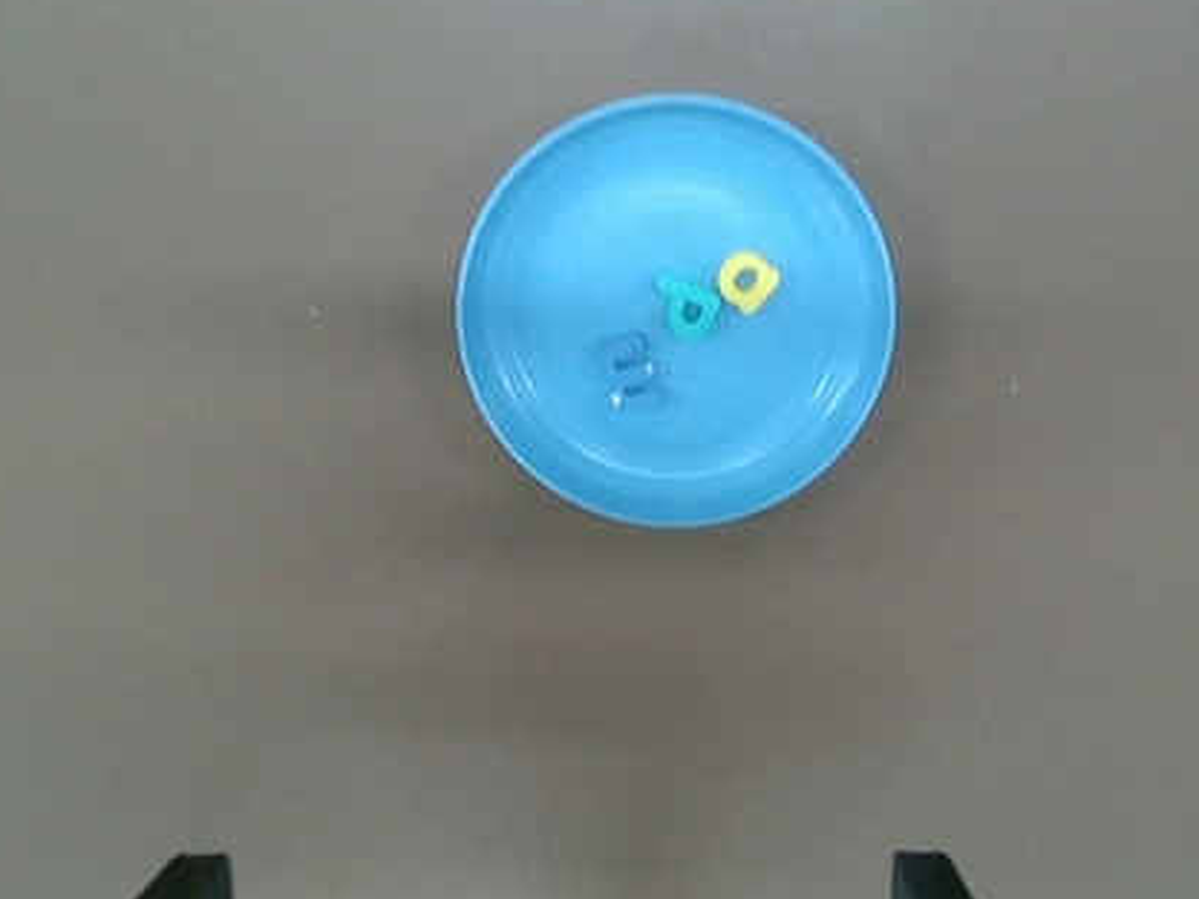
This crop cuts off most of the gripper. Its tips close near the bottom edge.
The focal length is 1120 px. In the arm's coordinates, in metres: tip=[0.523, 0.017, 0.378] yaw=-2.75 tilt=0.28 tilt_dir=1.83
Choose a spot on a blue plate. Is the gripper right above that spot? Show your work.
Blue plate: pixel (675, 301)
Where the gripper would land: (642, 298)
Offset right in the image: about 0.016 m
Offset up in the image: about 0.000 m
Image right, in the arm's axes = (cos(yaw), sin(yaw)) = (cos(-2.75), sin(-2.75)) = (-0.924, -0.382)
Image up, in the arm's axes = (-sin(yaw), cos(yaw)) = (0.382, -0.924)
Move = offset right * image right + offset up * image up = 0.016 * (-0.924, -0.382) + 0.000 * (0.382, -0.924) = (-0.015, -0.006) m
Target = tip + move = (0.523, 0.017) + (-0.015, -0.006) = (0.508, 0.011) m
Length of the move = sqrt((-0.015)^2 + (-0.006)^2) = 0.016 m
Lined up (within 0.02 m)? 0.016 < 0.02, so yes
